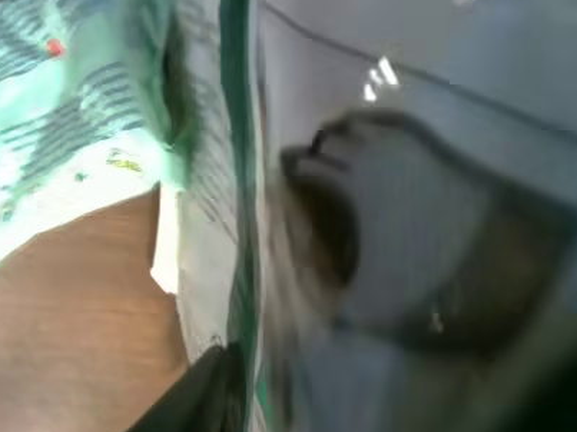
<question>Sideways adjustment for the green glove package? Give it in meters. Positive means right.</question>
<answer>-0.098</answer>
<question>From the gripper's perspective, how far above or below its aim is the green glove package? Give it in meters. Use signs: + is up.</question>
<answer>0.042</answer>
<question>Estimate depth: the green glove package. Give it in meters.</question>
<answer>0.159</answer>
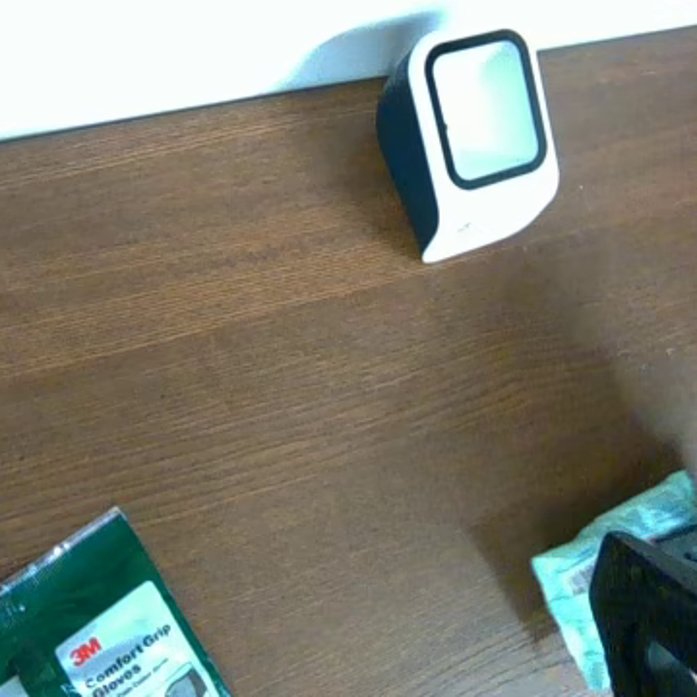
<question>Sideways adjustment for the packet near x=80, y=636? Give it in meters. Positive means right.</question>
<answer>-0.111</answer>
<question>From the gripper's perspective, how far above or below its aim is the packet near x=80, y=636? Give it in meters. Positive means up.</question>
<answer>-0.214</answer>
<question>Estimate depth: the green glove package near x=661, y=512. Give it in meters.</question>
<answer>0.393</answer>
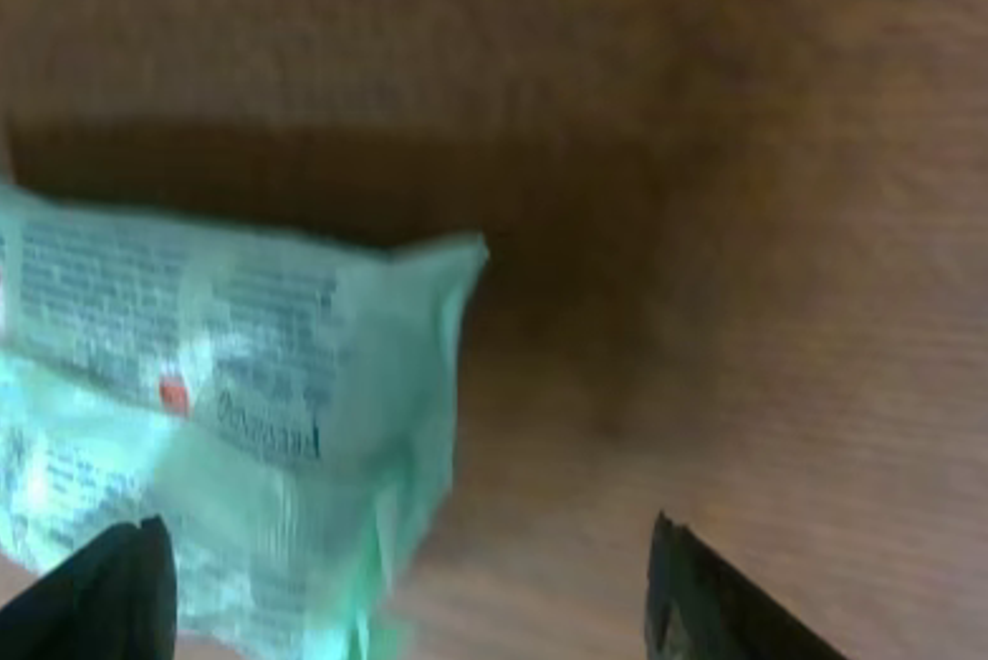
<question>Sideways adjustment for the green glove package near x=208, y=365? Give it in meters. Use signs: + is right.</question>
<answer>-0.025</answer>
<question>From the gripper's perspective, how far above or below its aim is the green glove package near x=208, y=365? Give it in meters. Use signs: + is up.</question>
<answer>0.012</answer>
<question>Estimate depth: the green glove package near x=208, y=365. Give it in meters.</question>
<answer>0.114</answer>
